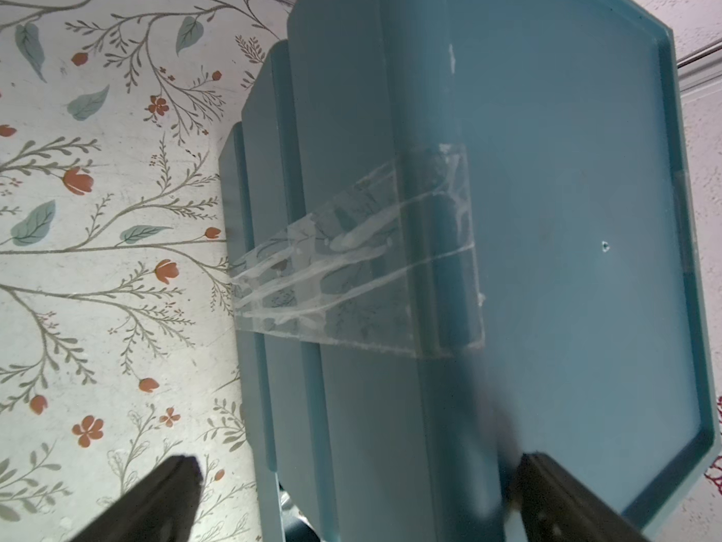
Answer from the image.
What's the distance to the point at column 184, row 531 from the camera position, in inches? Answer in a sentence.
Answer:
The point at column 184, row 531 appears at a camera distance of 3.5 in.
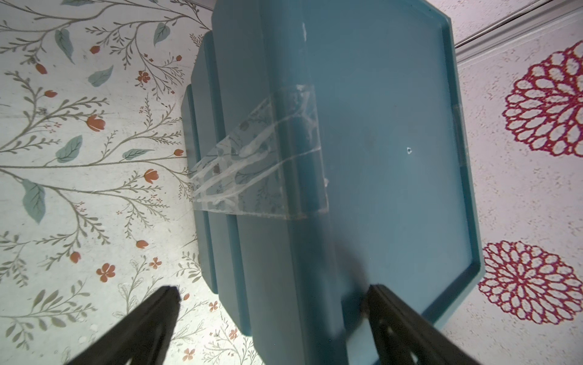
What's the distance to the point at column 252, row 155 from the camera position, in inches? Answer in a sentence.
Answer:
The point at column 252, row 155 appears at a camera distance of 4.0 in.
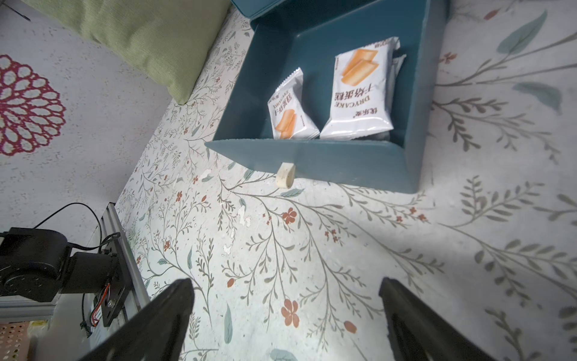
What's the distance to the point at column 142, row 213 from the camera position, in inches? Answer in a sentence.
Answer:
The point at column 142, row 213 appears at a camera distance of 16.9 in.
